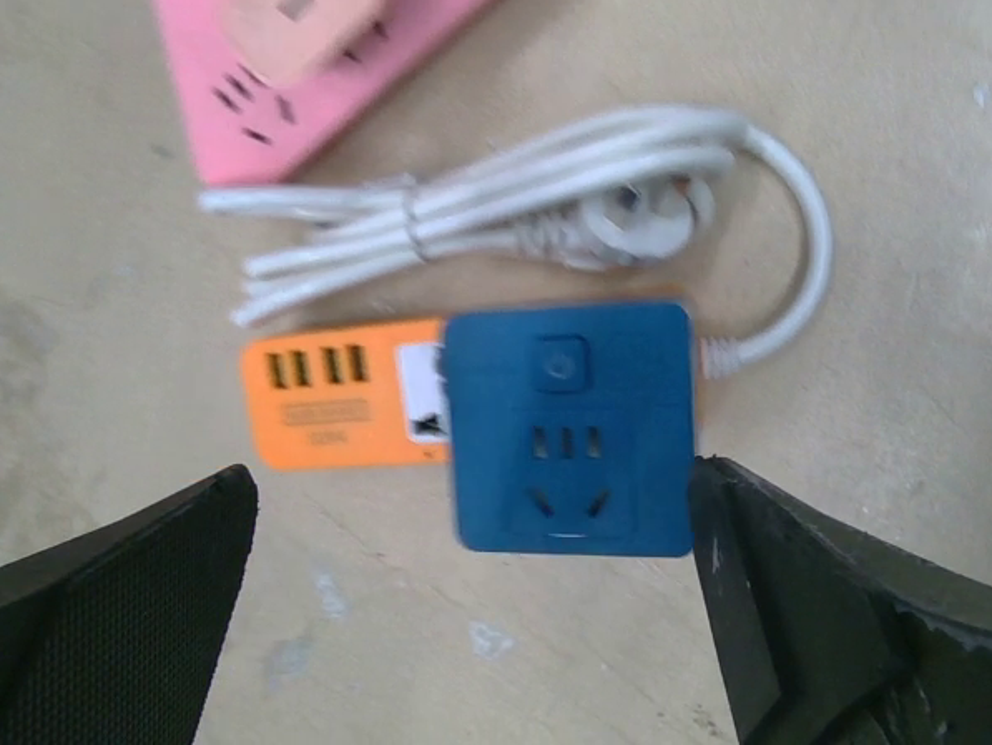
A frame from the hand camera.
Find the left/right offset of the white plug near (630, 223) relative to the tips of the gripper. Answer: Estimate: 4.1 cm to the right.
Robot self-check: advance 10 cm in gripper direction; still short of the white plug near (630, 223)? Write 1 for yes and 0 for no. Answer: 0
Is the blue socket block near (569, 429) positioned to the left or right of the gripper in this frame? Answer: Right!
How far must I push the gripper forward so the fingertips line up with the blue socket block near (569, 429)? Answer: Around 1.6 cm forward.
